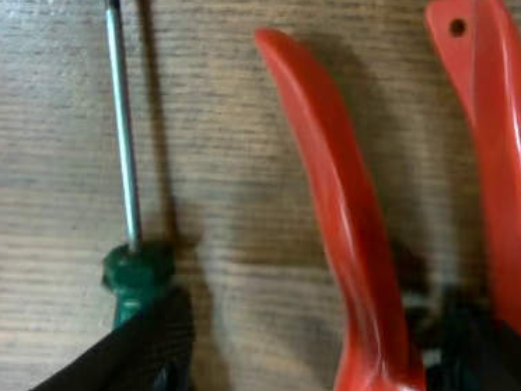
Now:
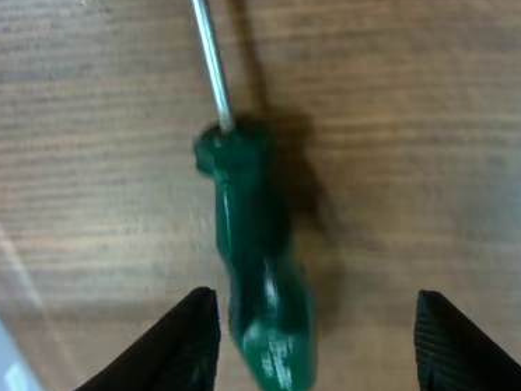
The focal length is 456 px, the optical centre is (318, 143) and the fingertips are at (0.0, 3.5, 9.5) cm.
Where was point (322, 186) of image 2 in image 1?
[216, 307]
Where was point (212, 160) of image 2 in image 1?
[113, 275]
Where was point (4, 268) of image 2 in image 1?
out of view
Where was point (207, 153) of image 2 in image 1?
[111, 269]
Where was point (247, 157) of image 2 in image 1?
[146, 277]
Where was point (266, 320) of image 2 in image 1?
out of view
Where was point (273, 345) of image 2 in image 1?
out of view
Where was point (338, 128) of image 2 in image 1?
[233, 259]
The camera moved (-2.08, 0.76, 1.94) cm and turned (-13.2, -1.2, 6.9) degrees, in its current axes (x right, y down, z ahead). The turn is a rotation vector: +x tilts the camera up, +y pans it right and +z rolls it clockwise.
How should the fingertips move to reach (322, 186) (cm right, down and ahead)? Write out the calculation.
In image 1: (216, 307)
Lens distortion: small
With the camera's turn undone = (216, 307) rotated by (13.2, 1.2, -6.9) degrees = (244, 205)
Parallax in x = 244 - 322 = -78 px
Pixels from centre = 244 - 318 = -74 px
Depth = (focal length · move right - pixels from centre · move ahead) / parallax = (456 · (-2.08) - (-74) · 1.94) / (-78) = (-948.48 - (-143.56)) / (-78) = -804.92 / (-78) = 10.3 cm
Right of the camera = (x - centre x) · depth / focal length = (322 - 318) · 10.3 / 456 = 0.1 cm
Down from the camera = (y - centre y) · depth / focal length = (186 - 143) · 10.3 / 456 = 1.0 cm
From the fingertips = (right, down, depth) - fingertips = (0.1, 1.0, 10.3) - (0.0, 3.5, 9.5) = (0.1, -2.5, 0.8) cm
Between the fingers? no
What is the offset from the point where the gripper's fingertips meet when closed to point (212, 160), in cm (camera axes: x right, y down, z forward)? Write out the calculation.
In image 1: (113, 275)
Lens distortion: small
With the camera's turn undone = (113, 275) rotated by (13.2, 1.2, -6.9) degrees = (143, 188)
Parallax in x = 143 - 212 = -69 px
Pixels from centre = 143 - 318 = -175 px
Depth = (focal length · move right - pixels from centre · move ahead) / parallax = (456 · (-2.08) - (-175) · 1.94) / (-69) = (-948.48 - (-339.5)) / (-69) = -608.98 / (-69) = 8.8 cm
Right of the camera = (x - centre x) · depth / focal length = (212 - 318) · 8.8 / 456 = -2.0 cm
Down from the camera = (y - centre y) · depth / focal length = (160 - 143) · 8.8 / 456 = 0.3 cm
From the fingertips = (right, down, depth) - fingertips = (-2.0, 0.3, 8.8) - (0.0, 3.5, 9.5) = (-2.0, -3.2, -0.7) cm
Between the fingers? no
